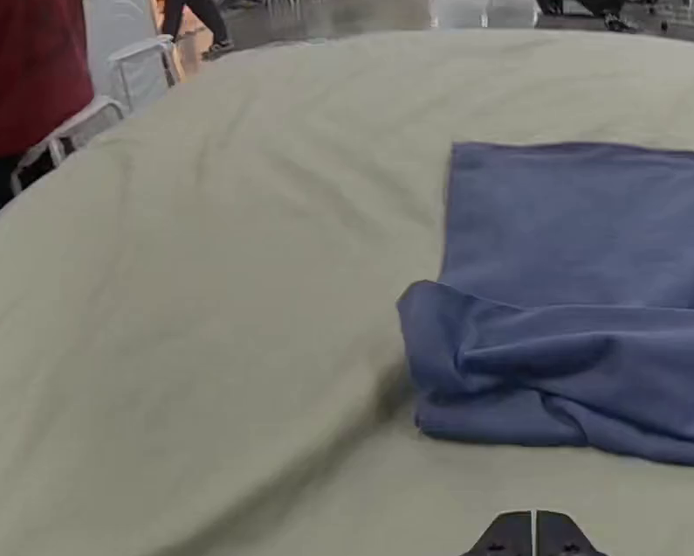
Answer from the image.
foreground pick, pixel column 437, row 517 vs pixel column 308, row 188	pixel column 437, row 517
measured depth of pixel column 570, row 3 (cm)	316.8
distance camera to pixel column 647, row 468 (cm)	17.3
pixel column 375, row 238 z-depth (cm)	36.3
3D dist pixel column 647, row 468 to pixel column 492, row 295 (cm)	13.3
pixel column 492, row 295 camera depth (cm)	27.6
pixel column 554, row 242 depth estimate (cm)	30.9
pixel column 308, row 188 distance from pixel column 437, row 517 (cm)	32.5
